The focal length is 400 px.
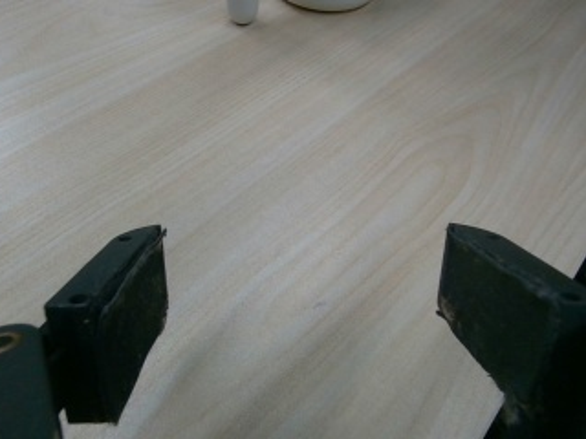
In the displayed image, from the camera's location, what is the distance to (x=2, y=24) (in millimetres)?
205

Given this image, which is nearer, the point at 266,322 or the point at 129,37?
the point at 266,322

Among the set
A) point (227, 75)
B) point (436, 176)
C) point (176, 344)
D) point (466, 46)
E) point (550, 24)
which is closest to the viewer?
point (176, 344)

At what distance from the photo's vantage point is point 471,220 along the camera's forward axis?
159 mm

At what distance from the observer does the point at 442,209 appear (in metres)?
0.160

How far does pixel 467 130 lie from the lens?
18.8 centimetres

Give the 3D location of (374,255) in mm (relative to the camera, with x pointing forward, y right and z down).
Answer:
(145, 29, 13)

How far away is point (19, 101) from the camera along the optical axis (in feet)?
0.567

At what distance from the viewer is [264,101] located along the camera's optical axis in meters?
0.188

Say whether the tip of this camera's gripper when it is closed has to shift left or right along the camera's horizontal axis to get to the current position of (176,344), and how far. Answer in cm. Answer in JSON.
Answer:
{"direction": "left", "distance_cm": 4.0}

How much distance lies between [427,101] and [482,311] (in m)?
0.141

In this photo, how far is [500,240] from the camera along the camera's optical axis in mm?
89

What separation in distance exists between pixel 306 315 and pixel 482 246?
2.45 inches

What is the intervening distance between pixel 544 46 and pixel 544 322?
0.229 m

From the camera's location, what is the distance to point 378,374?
0.399 feet

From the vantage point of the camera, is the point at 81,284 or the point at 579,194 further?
the point at 579,194

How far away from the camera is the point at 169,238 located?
0.141 m

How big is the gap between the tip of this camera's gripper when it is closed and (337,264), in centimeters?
3.2

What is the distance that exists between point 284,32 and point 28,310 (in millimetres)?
185

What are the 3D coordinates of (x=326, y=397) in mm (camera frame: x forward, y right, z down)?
(116, 10, 52)

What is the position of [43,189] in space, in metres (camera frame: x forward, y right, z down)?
(0.148, -0.096, -0.012)

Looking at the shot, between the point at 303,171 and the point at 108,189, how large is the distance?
7.7cm

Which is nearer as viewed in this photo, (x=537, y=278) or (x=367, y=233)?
(x=537, y=278)

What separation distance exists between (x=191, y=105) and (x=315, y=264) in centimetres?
9.7

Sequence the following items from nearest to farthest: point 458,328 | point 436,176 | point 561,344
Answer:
point 561,344 → point 458,328 → point 436,176

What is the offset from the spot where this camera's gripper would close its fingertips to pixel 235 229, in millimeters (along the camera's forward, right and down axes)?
(32, -25, -4)

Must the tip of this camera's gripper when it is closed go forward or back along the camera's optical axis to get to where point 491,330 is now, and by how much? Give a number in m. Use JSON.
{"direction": "back", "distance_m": 0.034}
